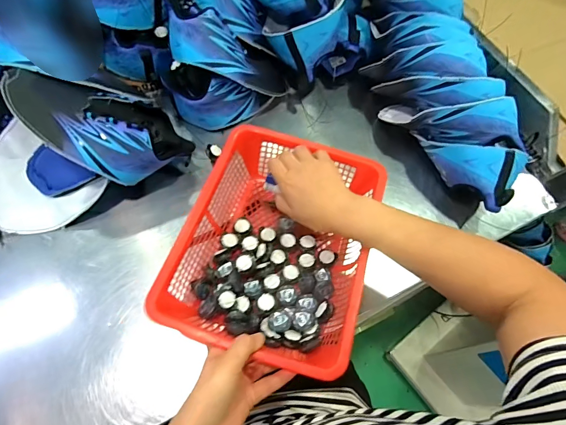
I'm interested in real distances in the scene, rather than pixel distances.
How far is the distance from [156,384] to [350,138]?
1.602 feet

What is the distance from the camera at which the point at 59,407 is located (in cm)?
39.6

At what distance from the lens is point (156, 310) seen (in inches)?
14.45

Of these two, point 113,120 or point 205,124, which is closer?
point 113,120

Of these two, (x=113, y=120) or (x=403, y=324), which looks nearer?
(x=113, y=120)

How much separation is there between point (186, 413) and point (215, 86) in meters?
0.45

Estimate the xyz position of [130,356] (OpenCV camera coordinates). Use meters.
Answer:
(-0.193, 0.184, 0.431)

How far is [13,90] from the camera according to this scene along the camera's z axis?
1.446 feet

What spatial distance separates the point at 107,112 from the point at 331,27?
0.36 meters

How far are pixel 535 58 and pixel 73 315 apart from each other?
120.6 centimetres

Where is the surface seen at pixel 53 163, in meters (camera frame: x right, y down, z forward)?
(-0.336, -0.069, 0.520)

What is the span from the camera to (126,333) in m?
0.44

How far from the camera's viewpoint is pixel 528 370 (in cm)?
25.8

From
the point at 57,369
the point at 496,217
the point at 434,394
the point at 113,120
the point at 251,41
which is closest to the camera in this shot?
the point at 57,369

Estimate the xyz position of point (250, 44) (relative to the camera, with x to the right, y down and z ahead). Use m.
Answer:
(-0.054, -0.276, 0.604)

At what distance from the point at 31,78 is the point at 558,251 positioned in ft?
5.69

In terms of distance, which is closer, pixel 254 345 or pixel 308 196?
pixel 254 345

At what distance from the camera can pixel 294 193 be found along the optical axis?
17.10 inches

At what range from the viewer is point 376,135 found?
24.52 inches

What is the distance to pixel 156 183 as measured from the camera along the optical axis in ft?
1.81

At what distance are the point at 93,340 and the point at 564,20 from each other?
1.20 m

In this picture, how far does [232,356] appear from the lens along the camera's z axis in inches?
12.93

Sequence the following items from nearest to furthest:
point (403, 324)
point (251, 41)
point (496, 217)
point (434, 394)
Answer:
point (496, 217)
point (251, 41)
point (434, 394)
point (403, 324)
